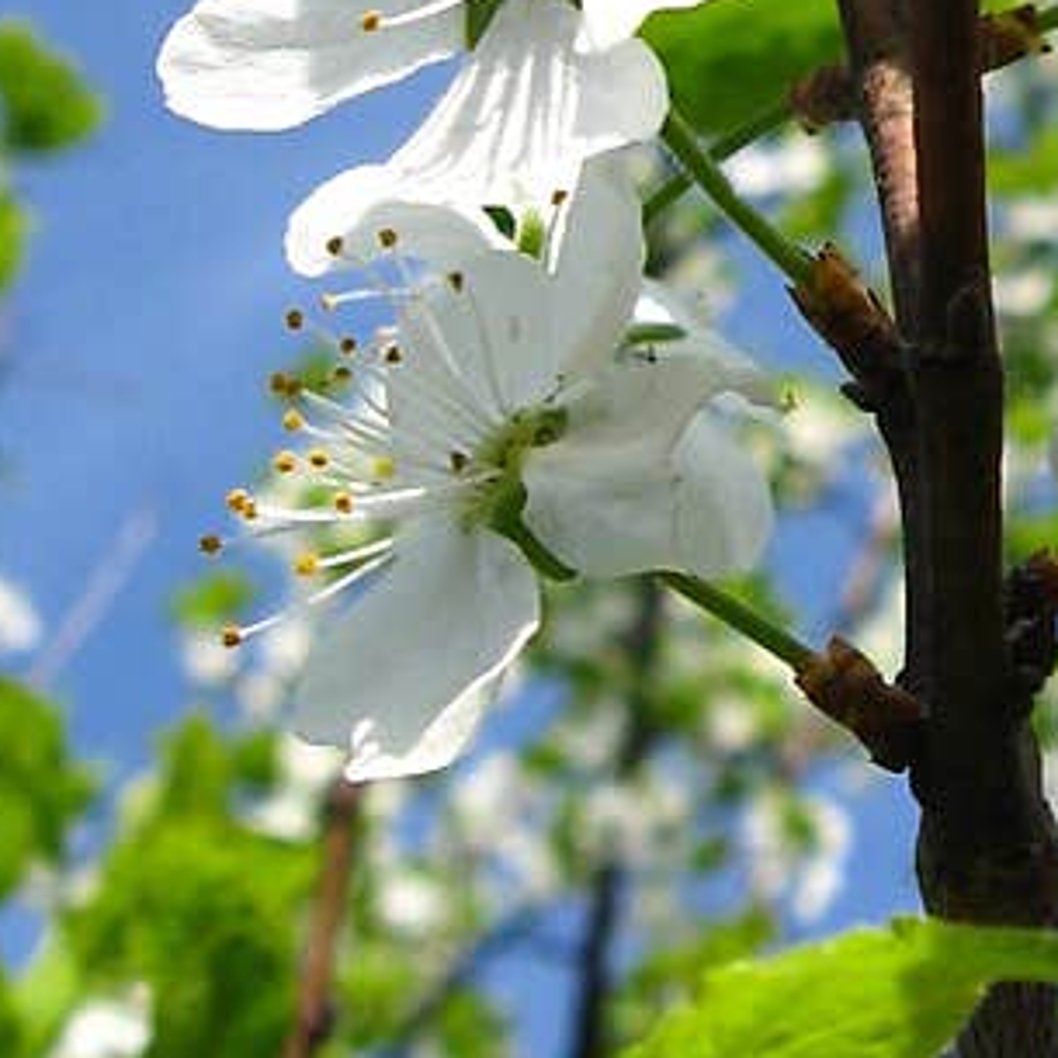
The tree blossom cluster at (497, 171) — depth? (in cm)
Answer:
That's 22.2cm.
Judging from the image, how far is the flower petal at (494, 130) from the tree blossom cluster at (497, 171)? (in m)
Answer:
Best guess: 0.005m.
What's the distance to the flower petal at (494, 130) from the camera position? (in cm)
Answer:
I'd estimate 22.7cm.
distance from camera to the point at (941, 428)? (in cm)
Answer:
Its depth is about 20.9cm.
